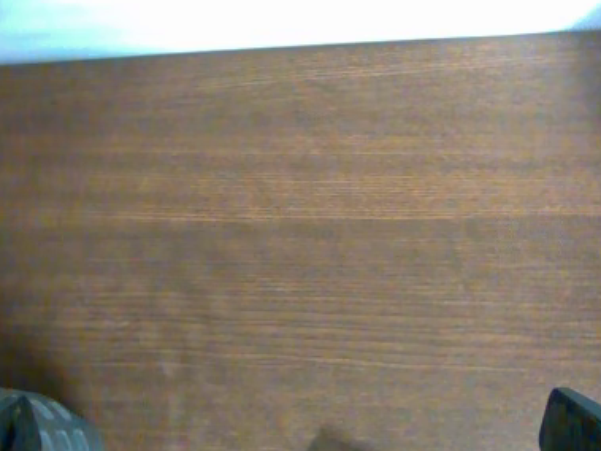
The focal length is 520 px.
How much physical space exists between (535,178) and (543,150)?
0.077 feet

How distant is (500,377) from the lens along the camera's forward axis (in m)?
0.334

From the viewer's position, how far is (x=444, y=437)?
32.7 centimetres

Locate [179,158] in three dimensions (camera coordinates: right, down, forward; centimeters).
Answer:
(-9.5, -5.3, 40.7)

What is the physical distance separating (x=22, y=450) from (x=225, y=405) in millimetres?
269

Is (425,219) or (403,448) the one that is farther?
(425,219)

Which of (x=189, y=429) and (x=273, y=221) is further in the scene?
(x=273, y=221)

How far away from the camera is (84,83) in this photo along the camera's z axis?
0.438 meters

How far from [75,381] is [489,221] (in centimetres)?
31.6

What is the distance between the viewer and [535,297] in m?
0.347

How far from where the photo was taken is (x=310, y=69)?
41.8 centimetres

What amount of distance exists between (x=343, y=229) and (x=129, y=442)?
0.688 ft

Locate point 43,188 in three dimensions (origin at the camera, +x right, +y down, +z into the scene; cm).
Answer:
(-20.7, -3.0, 41.2)

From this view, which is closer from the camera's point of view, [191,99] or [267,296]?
[267,296]

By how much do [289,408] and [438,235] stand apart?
0.519ft

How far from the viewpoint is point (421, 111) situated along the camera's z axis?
15.62 inches

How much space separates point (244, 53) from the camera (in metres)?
0.430

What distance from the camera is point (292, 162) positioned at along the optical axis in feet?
1.297

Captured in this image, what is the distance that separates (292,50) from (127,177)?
6.64 inches

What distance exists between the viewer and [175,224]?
39.0 centimetres

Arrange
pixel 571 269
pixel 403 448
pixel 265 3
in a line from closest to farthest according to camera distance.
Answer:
pixel 403 448 → pixel 571 269 → pixel 265 3

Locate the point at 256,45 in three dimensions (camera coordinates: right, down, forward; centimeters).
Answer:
(-3.7, -14.9, 42.9)

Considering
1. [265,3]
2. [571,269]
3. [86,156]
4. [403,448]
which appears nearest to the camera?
[403,448]
